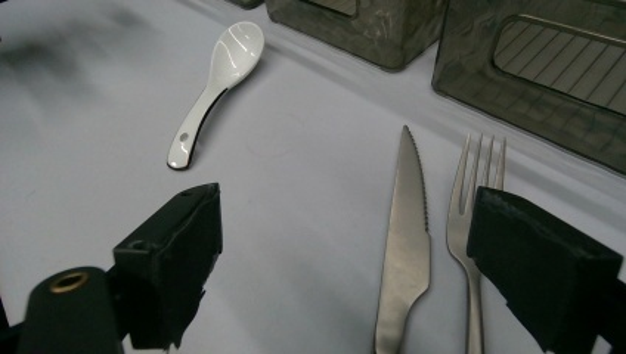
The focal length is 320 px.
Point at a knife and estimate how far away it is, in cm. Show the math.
Position in the image: (408, 251)
Endpoints: (388, 239), (429, 244)
Apparent span = √((429 − 388)² + (244 − 239)²) = 41 px
True span ≈ 1.9 cm
Distance = focal length × true span / apparent span = 320 × 1.9 / 41 = 14.8 cm
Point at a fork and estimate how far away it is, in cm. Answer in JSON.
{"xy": [459, 216], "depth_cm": 15.8}
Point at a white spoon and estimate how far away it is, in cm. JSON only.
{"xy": [238, 49], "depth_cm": 24.8}
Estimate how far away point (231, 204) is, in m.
0.18
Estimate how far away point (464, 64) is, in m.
0.18
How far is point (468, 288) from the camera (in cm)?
13.8
